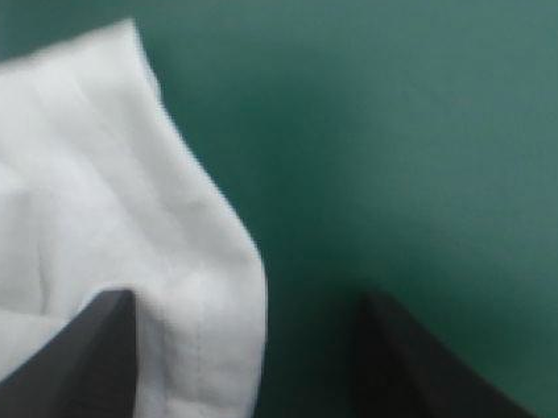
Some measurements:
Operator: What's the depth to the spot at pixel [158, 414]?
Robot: 12.6 cm
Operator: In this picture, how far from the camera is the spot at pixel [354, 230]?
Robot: 12.4 cm
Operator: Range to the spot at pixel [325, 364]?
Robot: 12.8 cm
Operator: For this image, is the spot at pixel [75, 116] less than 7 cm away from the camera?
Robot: No
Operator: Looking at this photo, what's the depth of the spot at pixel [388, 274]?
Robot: 12.5 cm
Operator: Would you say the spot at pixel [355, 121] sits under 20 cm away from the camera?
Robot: Yes
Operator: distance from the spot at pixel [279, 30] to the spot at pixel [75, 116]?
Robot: 4.1 cm
